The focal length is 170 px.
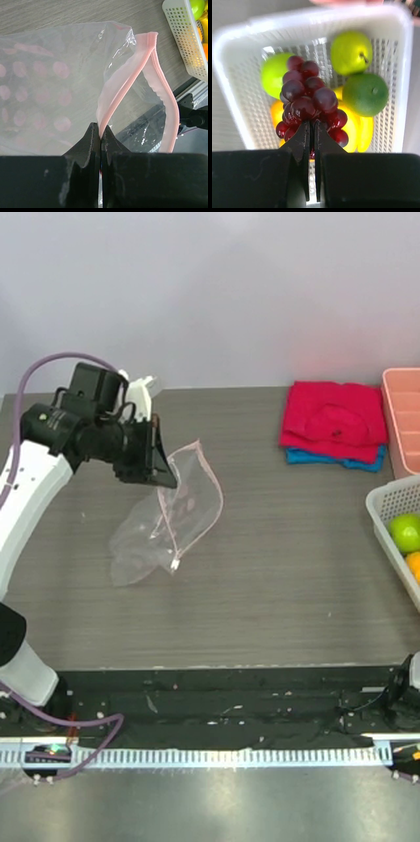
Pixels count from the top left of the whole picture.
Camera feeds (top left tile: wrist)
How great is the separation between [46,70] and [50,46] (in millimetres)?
50

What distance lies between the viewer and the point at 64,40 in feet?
1.177

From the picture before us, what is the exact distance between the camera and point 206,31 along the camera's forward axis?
572 mm

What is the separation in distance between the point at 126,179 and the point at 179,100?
0.647 m

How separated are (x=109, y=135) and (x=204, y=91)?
723mm

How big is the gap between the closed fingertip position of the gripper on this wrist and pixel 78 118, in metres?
0.275

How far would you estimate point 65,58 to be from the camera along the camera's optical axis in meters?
0.367

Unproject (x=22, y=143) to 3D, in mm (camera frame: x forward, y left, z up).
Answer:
(359, 174, -83)

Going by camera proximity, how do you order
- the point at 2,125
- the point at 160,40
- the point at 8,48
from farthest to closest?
the point at 160,40 > the point at 2,125 > the point at 8,48

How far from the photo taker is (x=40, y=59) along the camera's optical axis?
34.2cm

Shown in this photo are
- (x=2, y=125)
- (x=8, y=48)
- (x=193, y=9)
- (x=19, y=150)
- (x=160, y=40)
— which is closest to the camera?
(x=8, y=48)

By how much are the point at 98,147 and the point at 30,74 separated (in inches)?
11.58

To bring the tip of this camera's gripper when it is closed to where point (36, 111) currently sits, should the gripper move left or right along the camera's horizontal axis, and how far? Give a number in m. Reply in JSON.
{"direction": "left", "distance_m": 0.141}

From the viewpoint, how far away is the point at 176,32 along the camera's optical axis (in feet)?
1.624

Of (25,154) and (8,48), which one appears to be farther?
(25,154)

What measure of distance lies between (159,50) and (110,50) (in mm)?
181

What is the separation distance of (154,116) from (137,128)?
77mm

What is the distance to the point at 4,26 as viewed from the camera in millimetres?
300

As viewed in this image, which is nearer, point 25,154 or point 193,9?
point 25,154

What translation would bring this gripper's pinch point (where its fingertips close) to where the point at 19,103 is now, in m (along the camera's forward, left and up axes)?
(0.191, 0.168, 0.019)

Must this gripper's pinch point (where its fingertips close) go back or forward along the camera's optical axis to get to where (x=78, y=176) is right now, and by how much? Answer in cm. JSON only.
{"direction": "back", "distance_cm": 10.4}

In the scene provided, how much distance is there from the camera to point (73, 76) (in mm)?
386

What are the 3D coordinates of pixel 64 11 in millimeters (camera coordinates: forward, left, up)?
(347, 81, 189)

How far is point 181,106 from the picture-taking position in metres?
0.607

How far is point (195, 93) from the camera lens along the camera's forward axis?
0.665 metres

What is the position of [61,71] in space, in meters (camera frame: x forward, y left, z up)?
(0.369, 0.092, 0.071)
